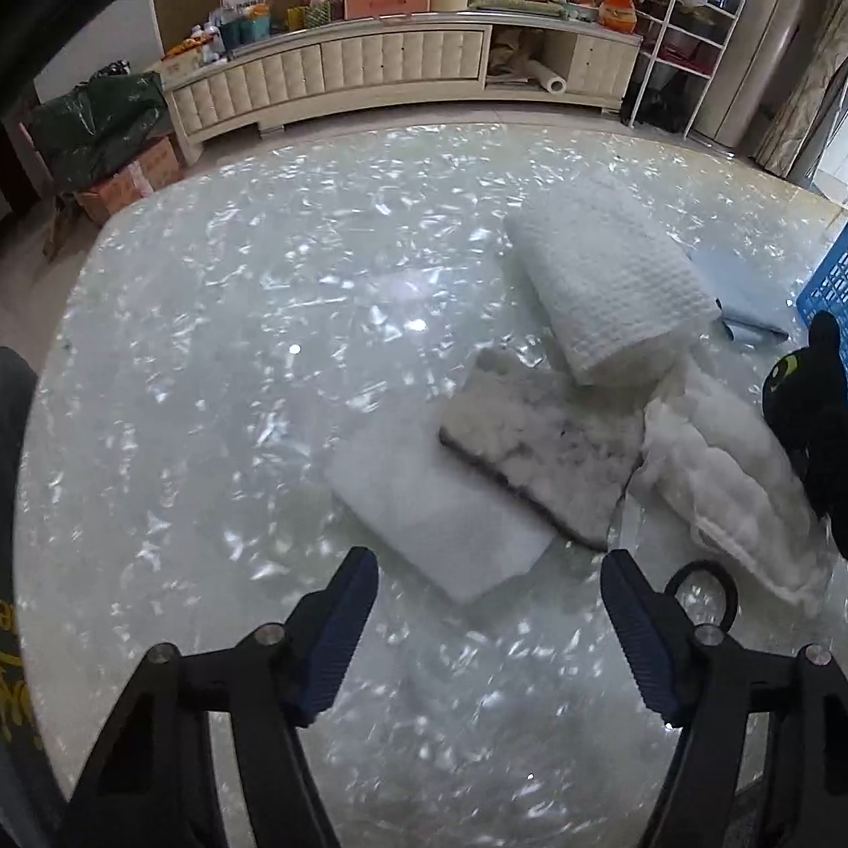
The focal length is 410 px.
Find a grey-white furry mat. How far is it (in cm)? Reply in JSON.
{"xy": [547, 437], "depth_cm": 19.0}
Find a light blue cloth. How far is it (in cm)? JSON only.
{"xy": [746, 292], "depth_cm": 26.3}
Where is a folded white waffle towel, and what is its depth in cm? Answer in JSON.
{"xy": [606, 285], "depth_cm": 19.1}
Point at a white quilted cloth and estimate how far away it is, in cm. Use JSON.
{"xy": [726, 479], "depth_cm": 17.9}
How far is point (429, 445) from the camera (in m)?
0.181
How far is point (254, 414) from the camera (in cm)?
19.1
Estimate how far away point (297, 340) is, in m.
0.209
